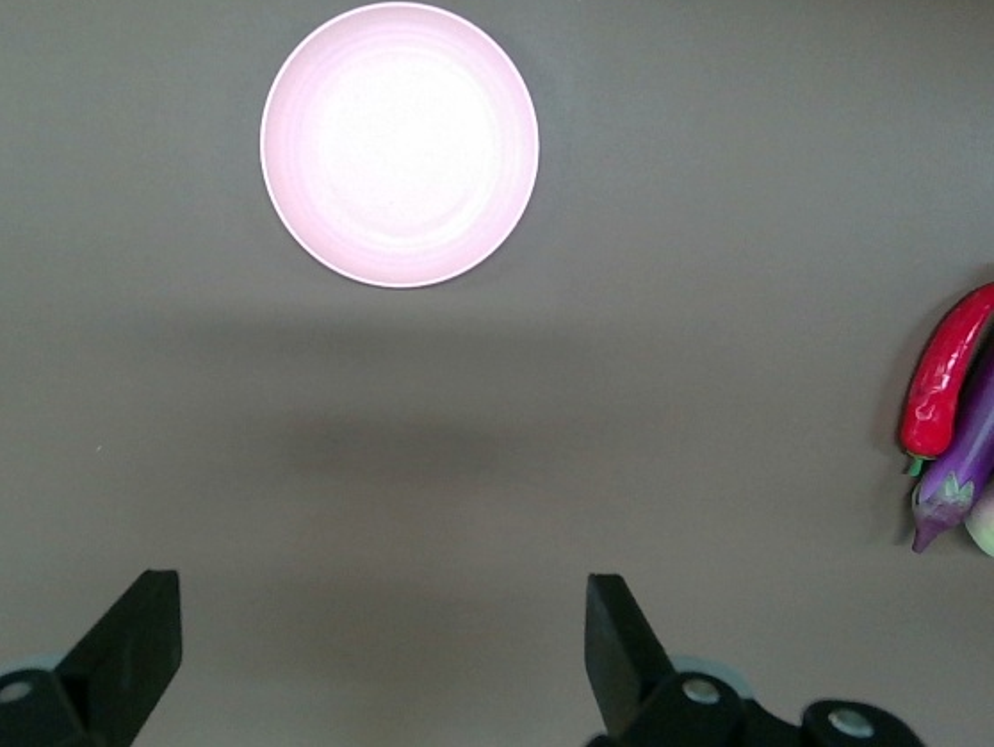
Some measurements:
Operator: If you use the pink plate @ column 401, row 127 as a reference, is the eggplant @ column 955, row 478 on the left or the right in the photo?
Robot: right
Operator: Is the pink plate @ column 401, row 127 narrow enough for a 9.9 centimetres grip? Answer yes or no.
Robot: no
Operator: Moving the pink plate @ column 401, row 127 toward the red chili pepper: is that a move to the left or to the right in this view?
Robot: right
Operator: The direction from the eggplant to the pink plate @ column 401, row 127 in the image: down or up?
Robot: up
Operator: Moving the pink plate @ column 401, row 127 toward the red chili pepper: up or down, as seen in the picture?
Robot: down
